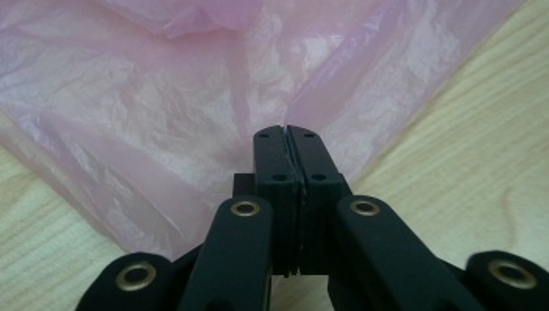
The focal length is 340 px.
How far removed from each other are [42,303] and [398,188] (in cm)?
12.1

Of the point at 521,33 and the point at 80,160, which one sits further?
the point at 521,33

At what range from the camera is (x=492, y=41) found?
0.492 ft

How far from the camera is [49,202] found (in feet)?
0.34

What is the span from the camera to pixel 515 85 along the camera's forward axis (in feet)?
0.46

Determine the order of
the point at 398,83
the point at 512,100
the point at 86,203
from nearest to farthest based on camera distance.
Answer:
the point at 86,203 < the point at 398,83 < the point at 512,100

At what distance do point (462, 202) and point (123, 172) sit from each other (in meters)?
0.11

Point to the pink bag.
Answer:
(161, 82)

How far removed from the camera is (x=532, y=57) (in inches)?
5.79

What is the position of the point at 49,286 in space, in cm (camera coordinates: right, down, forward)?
(-7.0, 4.1, 10.2)

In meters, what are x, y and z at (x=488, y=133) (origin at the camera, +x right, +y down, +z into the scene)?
(0.081, -0.008, 0.131)

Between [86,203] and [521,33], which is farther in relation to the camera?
[521,33]

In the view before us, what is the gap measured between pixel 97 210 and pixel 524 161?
14.4 centimetres

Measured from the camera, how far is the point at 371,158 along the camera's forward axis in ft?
0.38

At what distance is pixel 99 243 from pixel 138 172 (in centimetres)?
2.1

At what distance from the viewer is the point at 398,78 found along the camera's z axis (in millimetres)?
114

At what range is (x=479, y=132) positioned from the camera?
131mm

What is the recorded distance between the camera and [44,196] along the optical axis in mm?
104
